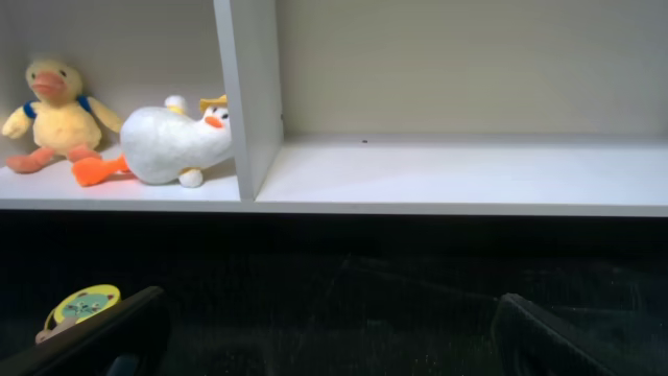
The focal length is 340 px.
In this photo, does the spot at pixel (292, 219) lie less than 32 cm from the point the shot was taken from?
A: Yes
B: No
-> B
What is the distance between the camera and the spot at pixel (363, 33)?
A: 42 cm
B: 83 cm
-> A
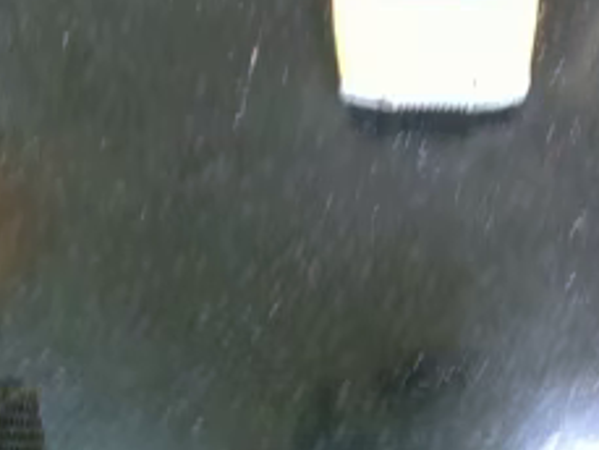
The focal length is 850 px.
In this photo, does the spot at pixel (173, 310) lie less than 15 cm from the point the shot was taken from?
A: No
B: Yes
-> A
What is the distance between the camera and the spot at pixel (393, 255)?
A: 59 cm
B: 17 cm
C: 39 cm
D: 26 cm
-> D
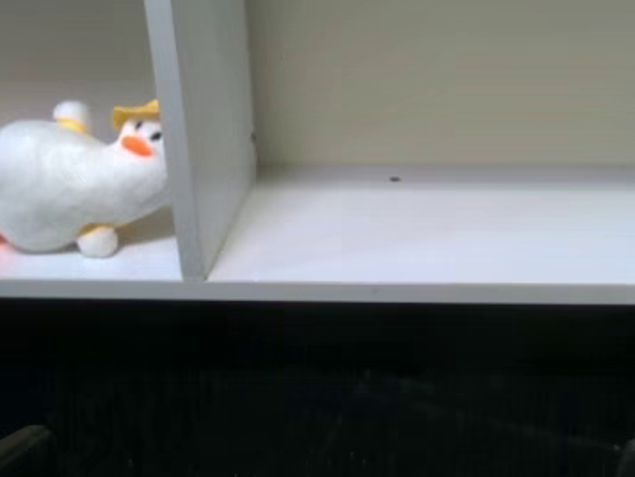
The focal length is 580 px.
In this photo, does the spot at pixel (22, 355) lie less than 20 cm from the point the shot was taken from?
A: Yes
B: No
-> B
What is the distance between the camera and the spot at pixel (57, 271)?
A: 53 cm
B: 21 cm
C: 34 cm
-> C
